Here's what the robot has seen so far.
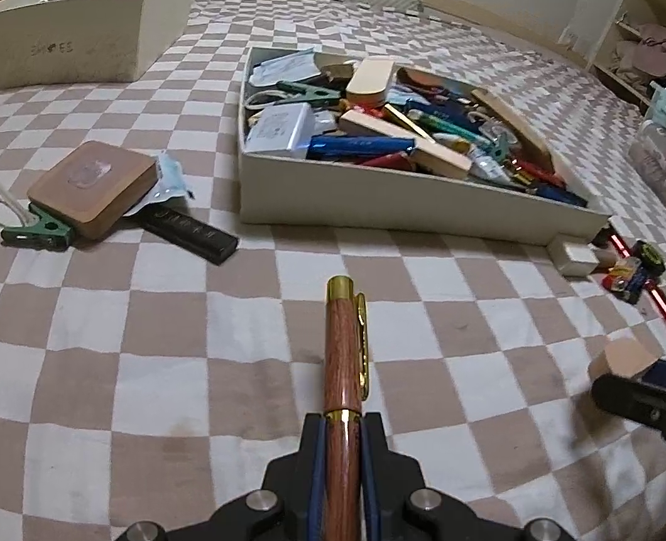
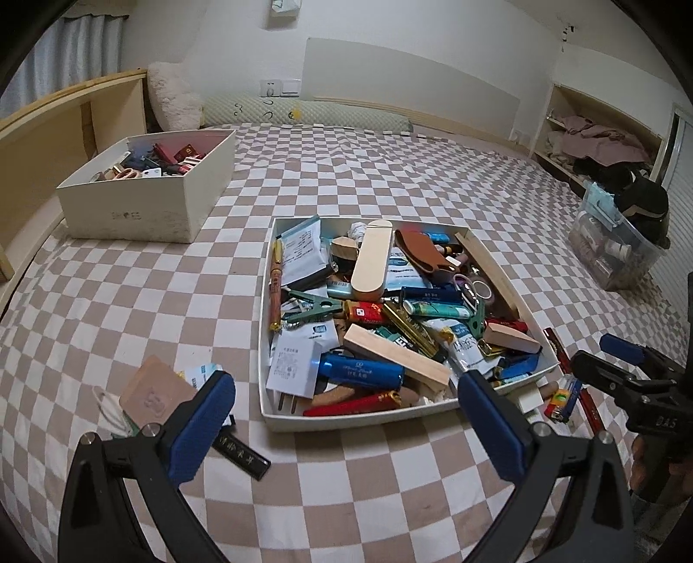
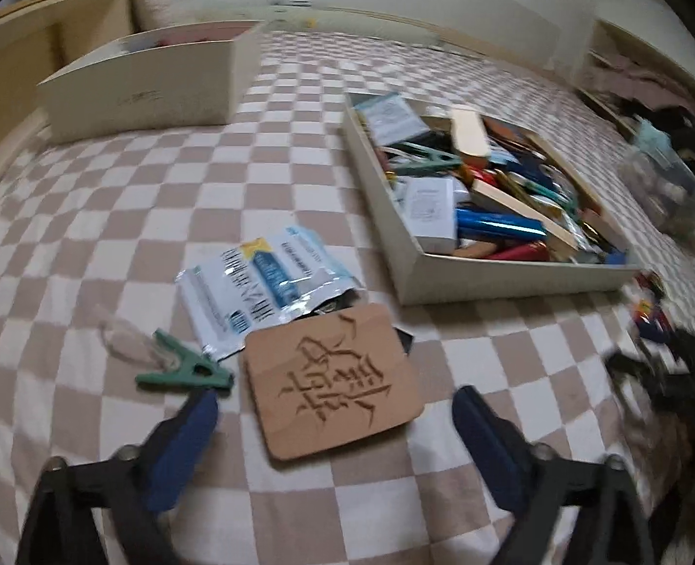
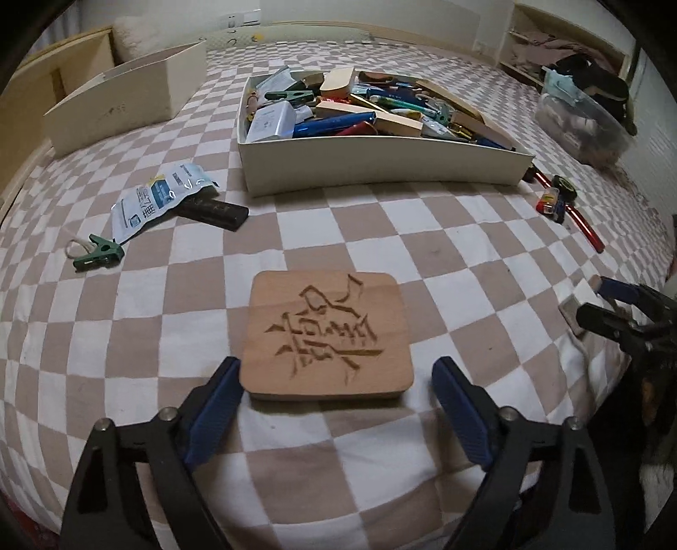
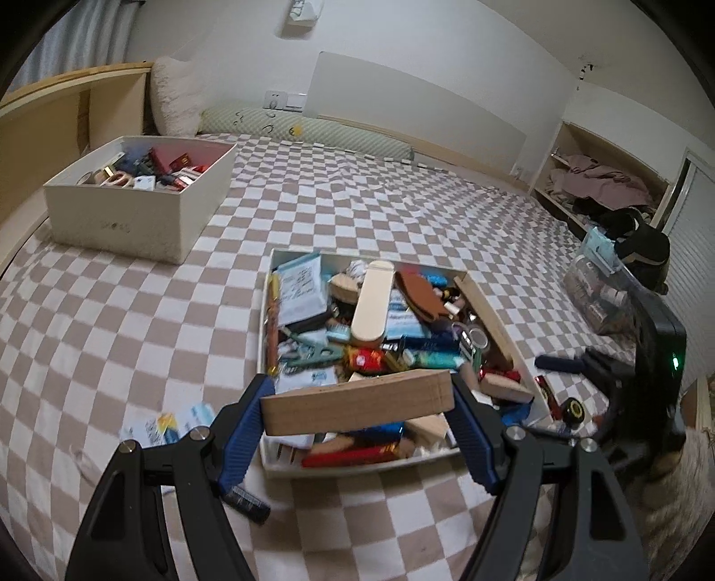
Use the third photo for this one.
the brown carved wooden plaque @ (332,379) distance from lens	13.0 cm
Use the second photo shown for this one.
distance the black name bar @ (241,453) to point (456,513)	18.9 cm
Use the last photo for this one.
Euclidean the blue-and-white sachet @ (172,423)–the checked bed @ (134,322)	14.1 cm
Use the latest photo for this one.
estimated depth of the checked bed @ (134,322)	24.1 cm
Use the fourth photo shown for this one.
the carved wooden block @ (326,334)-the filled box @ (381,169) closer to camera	the carved wooden block
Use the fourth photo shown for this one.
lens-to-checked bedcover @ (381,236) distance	17.2 cm
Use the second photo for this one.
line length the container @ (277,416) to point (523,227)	68.3 cm
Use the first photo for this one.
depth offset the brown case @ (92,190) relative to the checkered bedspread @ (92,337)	4.4 cm
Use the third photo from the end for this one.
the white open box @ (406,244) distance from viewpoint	16.6 cm
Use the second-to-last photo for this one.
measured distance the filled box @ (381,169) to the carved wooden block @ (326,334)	15.2 cm
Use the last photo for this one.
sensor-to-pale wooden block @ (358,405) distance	9.2 cm
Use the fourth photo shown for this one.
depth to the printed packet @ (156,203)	16.3 cm
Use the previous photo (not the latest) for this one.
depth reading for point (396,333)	11.2 cm
